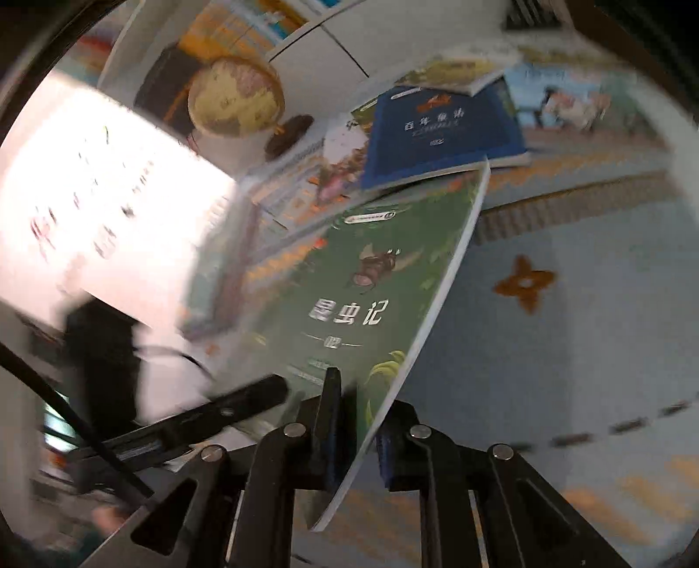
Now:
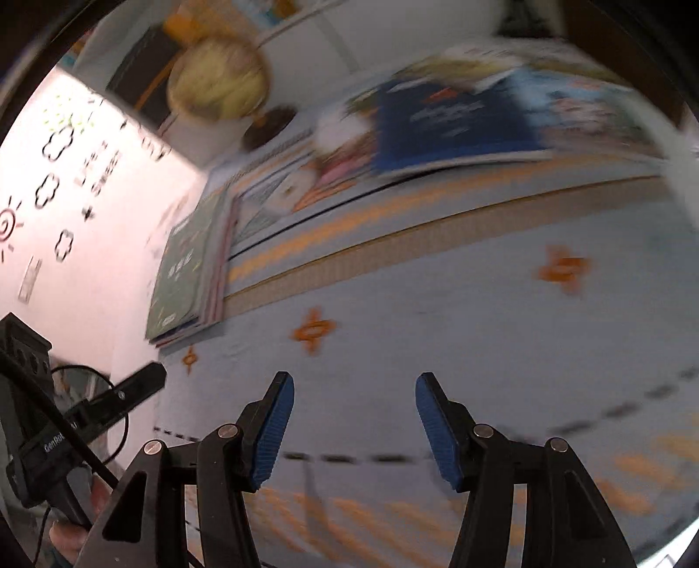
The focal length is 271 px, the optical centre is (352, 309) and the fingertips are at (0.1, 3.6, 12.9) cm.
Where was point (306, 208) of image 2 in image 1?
[309, 220]
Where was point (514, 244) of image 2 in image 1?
[479, 257]
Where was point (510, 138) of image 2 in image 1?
[495, 144]
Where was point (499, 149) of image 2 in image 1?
[482, 157]
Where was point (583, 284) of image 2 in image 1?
[542, 299]
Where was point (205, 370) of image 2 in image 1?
[222, 361]
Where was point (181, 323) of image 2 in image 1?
[206, 319]
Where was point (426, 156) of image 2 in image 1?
[409, 169]
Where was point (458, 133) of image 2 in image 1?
[444, 141]
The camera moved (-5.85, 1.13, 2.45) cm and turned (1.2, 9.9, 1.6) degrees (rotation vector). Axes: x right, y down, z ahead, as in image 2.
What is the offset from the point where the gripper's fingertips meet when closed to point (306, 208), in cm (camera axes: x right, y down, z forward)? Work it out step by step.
Same point in image 1: (309, 220)
Lens distortion: small
Corrected for the turn = (309, 220) rotated by (-1.2, -9.9, -1.6) degrees = (257, 224)
Disparity in x = 257 - 306 = -49 px
Pixels from centre = 257 - 352 = -95 px
Depth = (focal length × move right - pixels from centre × move ahead) / disparity = (271 × (-5.85) - (-95) × 2.45) / (-49) = (-1585.35 - (-232.75)) / (-49) = -1352.6 / (-49) = 27.6 cm
Right of the camera ≈ -5.1 cm
Down from the camera ≈ -11.0 cm
Offset = (right, down, depth) - fingertips = (-5.1, -11.0, 27.6) - (0.1, 3.6, 12.9) = (-5.2, -14.6, 14.7) cm
Between the fingers? no
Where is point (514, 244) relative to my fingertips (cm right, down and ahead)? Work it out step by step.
Same point in image 1: (479, 257)
Lens distortion: too large to triangulate
Depth by eye ≈ 16.5 cm
Right of the camera ≈ 11.7 cm
Down from the camera ≈ -4.7 cm
Offset = (right, down, depth) - fingertips = (11.7, -4.7, 16.5) - (0.1, 3.6, 12.9) = (11.6, -8.3, 3.6) cm
Between the fingers? no
